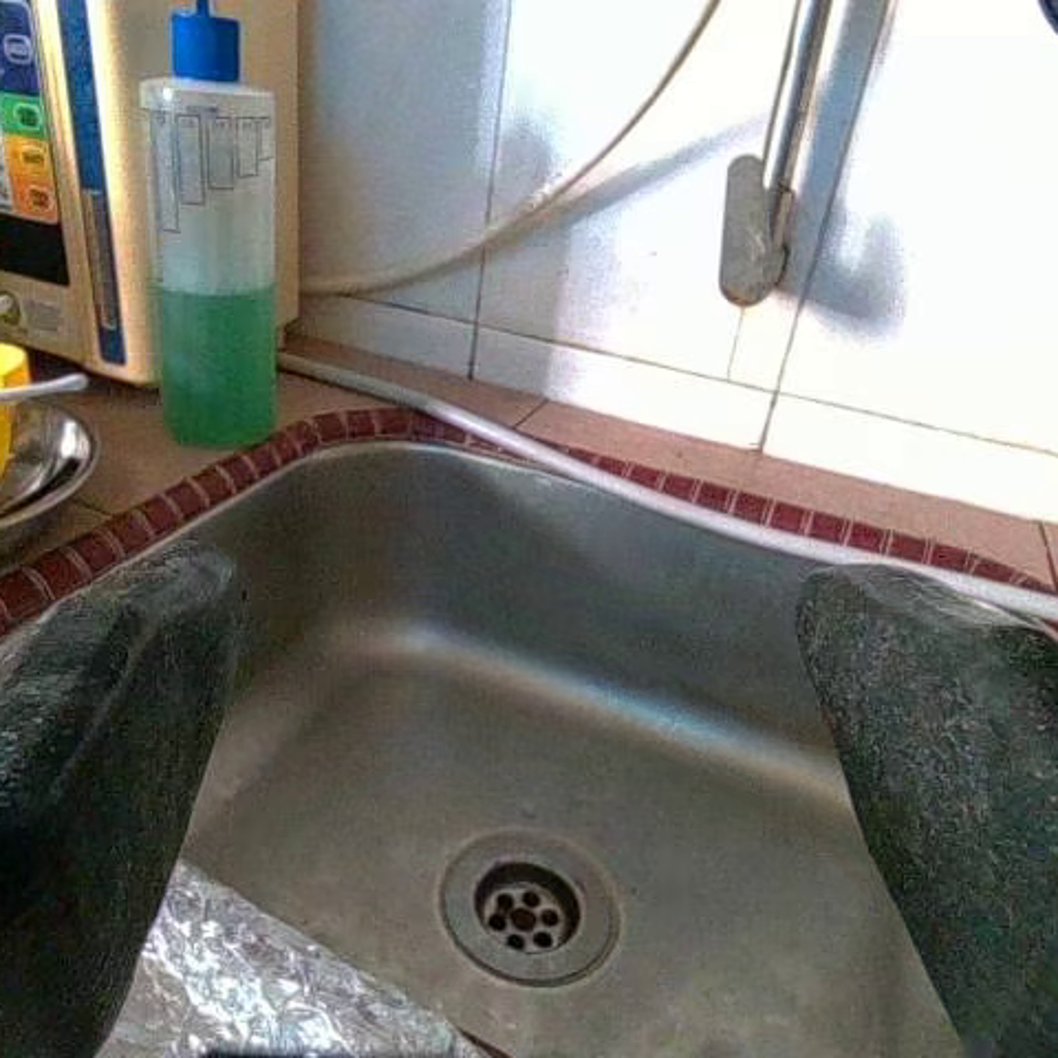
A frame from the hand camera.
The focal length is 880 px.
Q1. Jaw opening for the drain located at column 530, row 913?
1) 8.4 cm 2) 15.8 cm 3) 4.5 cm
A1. 1

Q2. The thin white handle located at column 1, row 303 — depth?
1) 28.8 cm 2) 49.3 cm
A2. 2

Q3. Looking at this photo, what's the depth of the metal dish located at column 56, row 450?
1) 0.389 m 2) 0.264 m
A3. 1

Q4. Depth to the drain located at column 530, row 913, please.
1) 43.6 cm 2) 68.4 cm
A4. 1

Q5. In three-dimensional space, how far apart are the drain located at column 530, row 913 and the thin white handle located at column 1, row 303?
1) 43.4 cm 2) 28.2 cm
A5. 1

